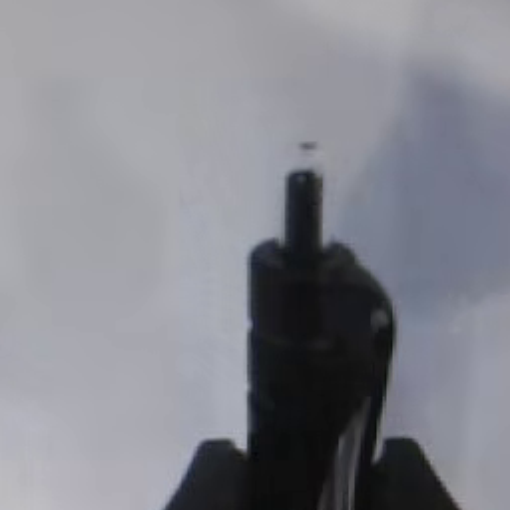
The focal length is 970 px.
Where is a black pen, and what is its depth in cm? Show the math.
Location: (311, 331)
Opposite edges: (248, 472), (370, 473)
Apparent size = √((370 - 248)² + (473 - 472)²) = 122 px
True size ≈ 1.3 cm
Distance from the camera = focal length · true size / apparent size = 970 · 1.3 / 122 = 10.3 cm
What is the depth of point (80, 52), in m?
0.131
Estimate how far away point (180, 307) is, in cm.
14.3
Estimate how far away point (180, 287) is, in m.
0.142
